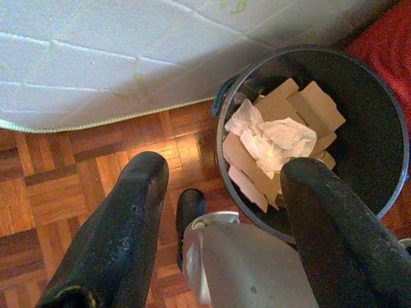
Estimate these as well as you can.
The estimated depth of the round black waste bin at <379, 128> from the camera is 42.8 cm.
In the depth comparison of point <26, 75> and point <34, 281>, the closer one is point <26, 75>.
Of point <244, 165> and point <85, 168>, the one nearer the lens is point <244, 165>.
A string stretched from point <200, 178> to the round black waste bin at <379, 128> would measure 38.8 cm.
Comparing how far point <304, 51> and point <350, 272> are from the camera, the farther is point <304, 51>.
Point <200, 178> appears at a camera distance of 65.3 cm.
